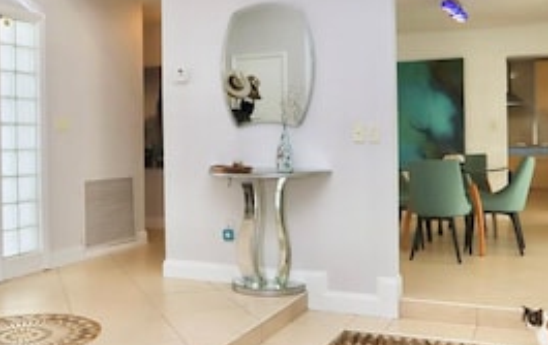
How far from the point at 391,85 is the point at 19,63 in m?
2.79

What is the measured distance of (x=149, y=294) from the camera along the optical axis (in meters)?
4.03

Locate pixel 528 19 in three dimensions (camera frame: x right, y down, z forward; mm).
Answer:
(2647, -1624, 6693)

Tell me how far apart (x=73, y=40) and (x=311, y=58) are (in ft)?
7.22

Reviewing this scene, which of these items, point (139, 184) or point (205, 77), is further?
point (139, 184)

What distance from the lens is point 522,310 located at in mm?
3617

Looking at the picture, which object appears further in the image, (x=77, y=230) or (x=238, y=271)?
(x=77, y=230)

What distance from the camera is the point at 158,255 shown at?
5.35m

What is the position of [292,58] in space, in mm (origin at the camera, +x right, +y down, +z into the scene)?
(110, -750, 4063)

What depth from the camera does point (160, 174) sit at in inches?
273

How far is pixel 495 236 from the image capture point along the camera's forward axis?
6115mm

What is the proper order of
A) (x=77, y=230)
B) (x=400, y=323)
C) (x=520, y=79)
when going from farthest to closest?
1. (x=520, y=79)
2. (x=77, y=230)
3. (x=400, y=323)

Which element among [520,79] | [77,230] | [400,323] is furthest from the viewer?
[520,79]

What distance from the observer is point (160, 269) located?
4.76 meters

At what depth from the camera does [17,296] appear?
4.00 m

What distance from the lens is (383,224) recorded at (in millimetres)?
3923

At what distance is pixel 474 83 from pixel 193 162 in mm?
4171

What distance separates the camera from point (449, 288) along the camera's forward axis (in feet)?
14.0

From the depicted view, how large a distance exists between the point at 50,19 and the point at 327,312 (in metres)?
3.09

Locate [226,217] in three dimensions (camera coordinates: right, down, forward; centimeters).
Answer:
(-35, 31, 439)

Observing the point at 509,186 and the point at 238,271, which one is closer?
the point at 238,271

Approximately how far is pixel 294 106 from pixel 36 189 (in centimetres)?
218

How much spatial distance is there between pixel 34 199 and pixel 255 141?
186 cm
